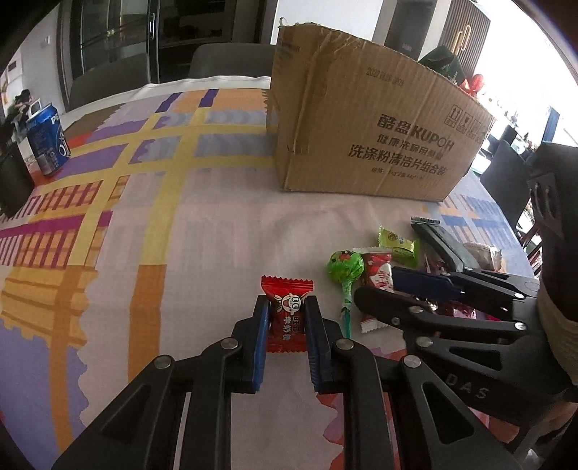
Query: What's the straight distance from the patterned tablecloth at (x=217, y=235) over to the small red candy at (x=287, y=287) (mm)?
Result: The distance is about 81 mm.
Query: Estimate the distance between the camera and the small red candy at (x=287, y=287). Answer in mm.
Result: Approximately 116 mm.
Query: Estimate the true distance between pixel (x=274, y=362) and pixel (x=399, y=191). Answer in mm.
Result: I'd say 211 mm.
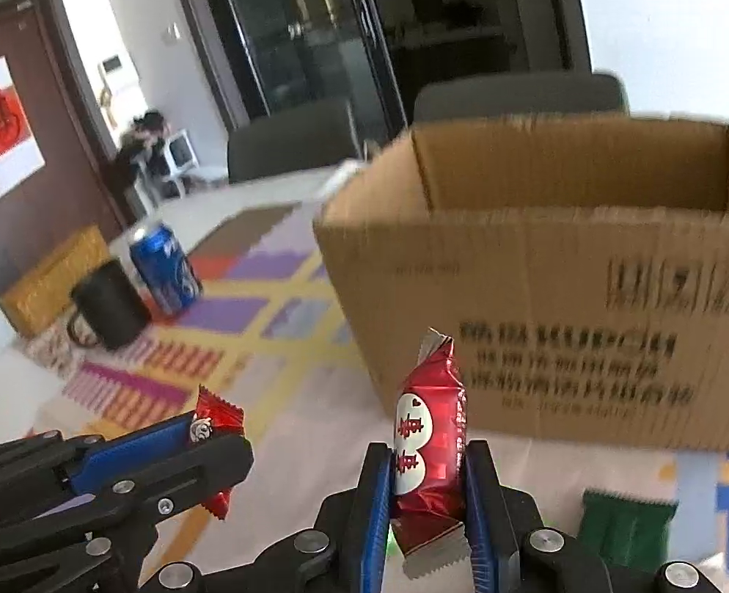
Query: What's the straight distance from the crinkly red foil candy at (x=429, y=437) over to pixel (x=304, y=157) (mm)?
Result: The distance is about 940 mm.
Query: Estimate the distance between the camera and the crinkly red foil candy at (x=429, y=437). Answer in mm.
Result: Approximately 107 mm.
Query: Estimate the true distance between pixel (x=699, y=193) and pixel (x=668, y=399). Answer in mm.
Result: I'd say 150 mm.
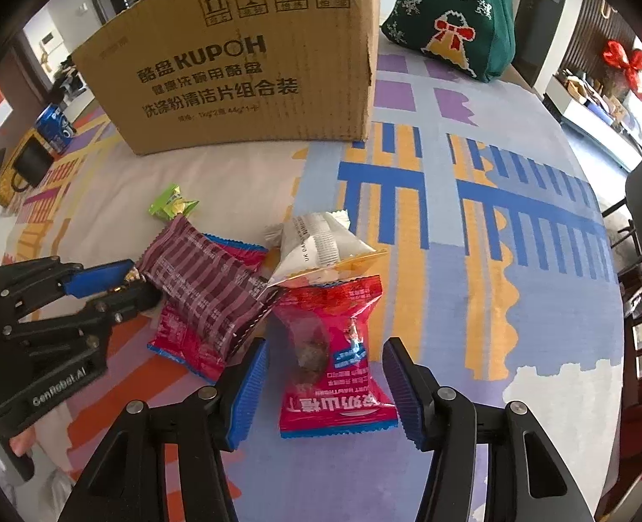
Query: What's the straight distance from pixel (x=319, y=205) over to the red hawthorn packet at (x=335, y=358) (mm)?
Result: The distance is about 97 mm.
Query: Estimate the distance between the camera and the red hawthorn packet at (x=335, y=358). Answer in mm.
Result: Approximately 102 mm.
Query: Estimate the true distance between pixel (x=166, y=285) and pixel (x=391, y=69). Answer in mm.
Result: I'd say 310 mm.
